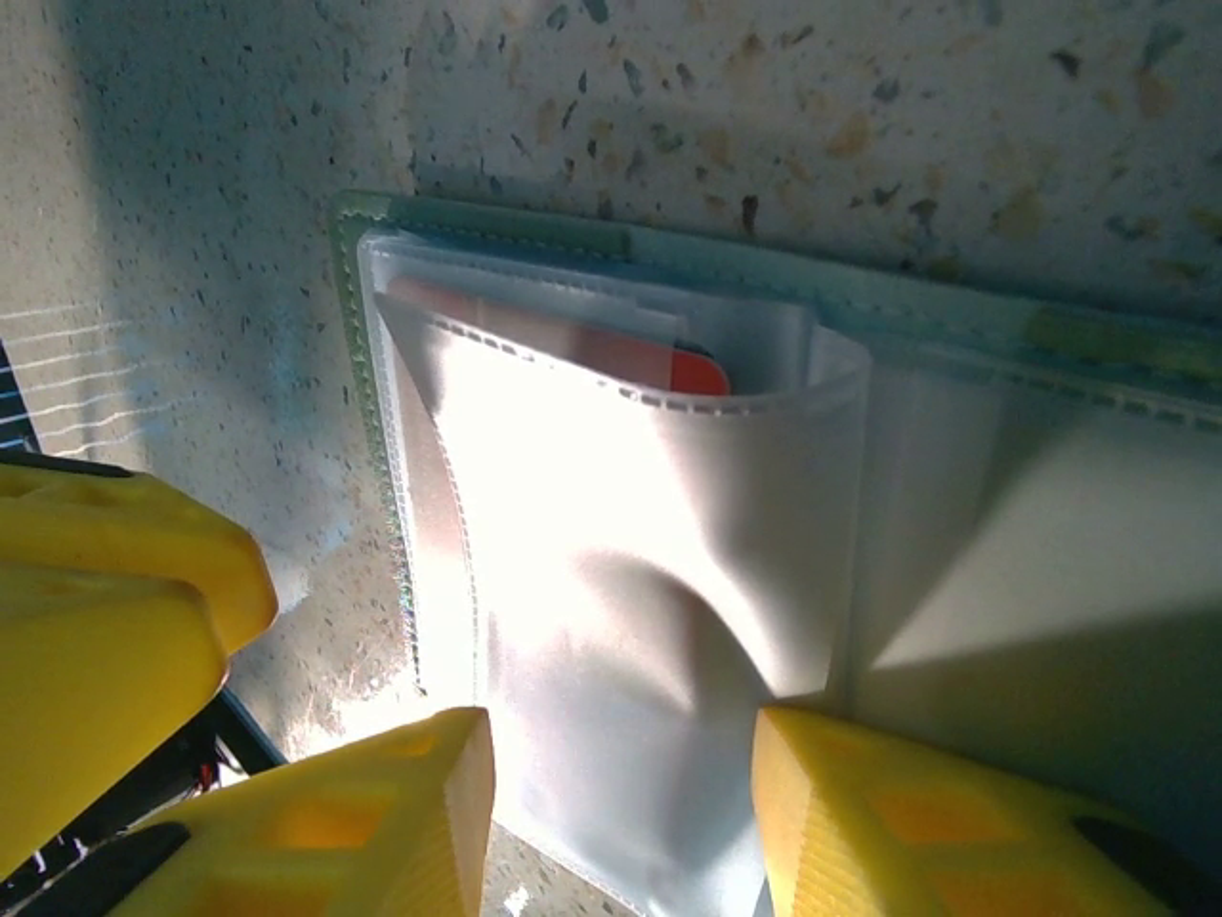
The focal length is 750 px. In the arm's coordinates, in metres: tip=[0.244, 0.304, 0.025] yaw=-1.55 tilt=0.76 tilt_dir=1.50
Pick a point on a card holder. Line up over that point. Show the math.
Card holder: pixel (646, 539)
Spot straight below the gripper: (656, 719)
Gap right in the picture ≈ 0.000 m
Gap up in the picture ≈ 0.027 m
Picture right, in the arm's axes = (cos(yaw), sin(yaw)) = (cos(-1.55), sin(-1.55)) = (0.021, -1.000)
Picture up, in the arm's axes = (-sin(yaw), cos(yaw)) = (1.000, 0.021)
Move = gap right × picture right + gap up × picture up = 0.000 × (0.021, -1.000) + 0.027 × (1.000, 0.021) = (0.027, 0.001) m
Target = tip + move = (0.244, 0.304) + (0.027, 0.001) = (0.271, 0.305) m
Distance to move = √(0.027² + 0.001²) = 0.027 m
Lined up to begin with (within 0.02 m)? 0.027 ≥ 0.02, so no
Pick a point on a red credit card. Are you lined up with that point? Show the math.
Red credit card: pixel (617, 354)
Spot straight below the gripper: (656, 719)
Gap right in the picture ≈ -0.004 m
Gap up in the picture ≈ 0.048 m
Picture right, in the arm's axes = (cos(yaw), sin(yaw)) = (cos(-1.55), sin(-1.55)) = (0.021, -1.000)
Picture up, in the arm's axes = (-sin(yaw), cos(yaw)) = (1.000, 0.021)
Move = gap right × picture right + gap up × picture up = -0.004 × (0.021, -1.000) + 0.048 × (1.000, 0.021) = (0.048, 0.005) m
Target = tip + move = (0.244, 0.304) + (0.048, 0.005) = (0.292, 0.309) m
Distance to move = √(0.048² + 0.005²) = 0.048 m
Lined up (within 0.02 m)? 0.048 ≥ 0.02, so no
